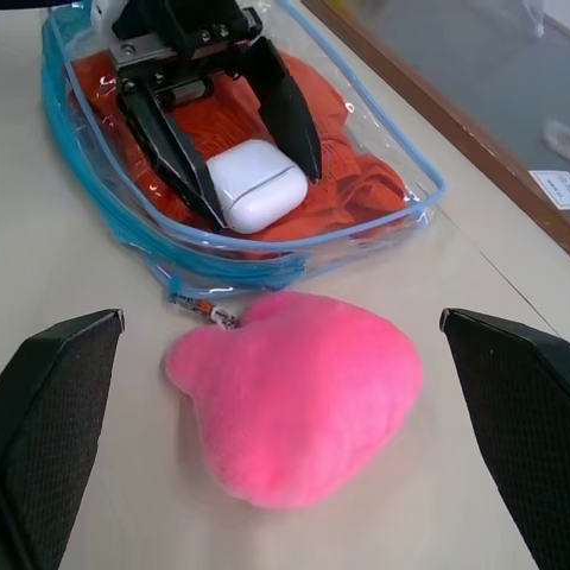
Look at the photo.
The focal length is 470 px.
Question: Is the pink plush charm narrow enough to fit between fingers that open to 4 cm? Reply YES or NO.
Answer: NO

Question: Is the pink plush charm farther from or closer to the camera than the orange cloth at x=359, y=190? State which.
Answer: Closer

